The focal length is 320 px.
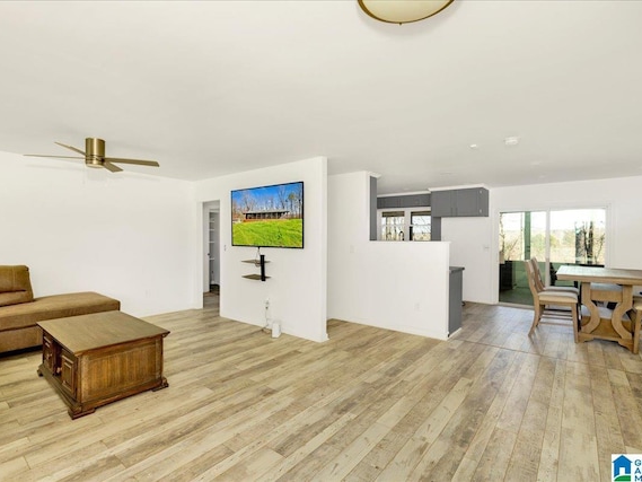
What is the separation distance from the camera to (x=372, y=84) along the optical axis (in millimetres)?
2201

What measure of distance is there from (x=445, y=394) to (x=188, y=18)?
3.18 m

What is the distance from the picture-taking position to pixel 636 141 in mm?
3412

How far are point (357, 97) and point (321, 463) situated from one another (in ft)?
8.17

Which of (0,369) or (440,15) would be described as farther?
(0,369)

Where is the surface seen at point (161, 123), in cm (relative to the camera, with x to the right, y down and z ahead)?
(-149, -110, 300)

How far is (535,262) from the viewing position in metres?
5.02

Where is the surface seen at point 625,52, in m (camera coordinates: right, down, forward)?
(1.71, -1.06, 1.78)

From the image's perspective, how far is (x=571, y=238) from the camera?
5.92 metres

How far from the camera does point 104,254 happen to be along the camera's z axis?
199 inches

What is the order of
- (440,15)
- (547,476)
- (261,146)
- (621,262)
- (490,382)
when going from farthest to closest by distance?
(621,262), (261,146), (490,382), (547,476), (440,15)

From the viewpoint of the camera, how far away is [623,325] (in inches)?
164

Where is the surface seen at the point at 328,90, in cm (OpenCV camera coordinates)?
(6, -108, 230)

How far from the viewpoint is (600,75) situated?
6.67 feet

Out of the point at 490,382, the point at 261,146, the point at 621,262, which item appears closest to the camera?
the point at 490,382

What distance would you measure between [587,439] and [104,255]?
19.9 feet

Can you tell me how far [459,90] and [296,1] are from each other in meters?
1.40

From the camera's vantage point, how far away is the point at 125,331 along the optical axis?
284cm

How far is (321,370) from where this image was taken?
325 cm

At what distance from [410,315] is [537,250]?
347cm

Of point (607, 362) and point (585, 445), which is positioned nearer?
point (585, 445)

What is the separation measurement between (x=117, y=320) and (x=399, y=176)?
4.54m

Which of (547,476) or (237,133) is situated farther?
(237,133)
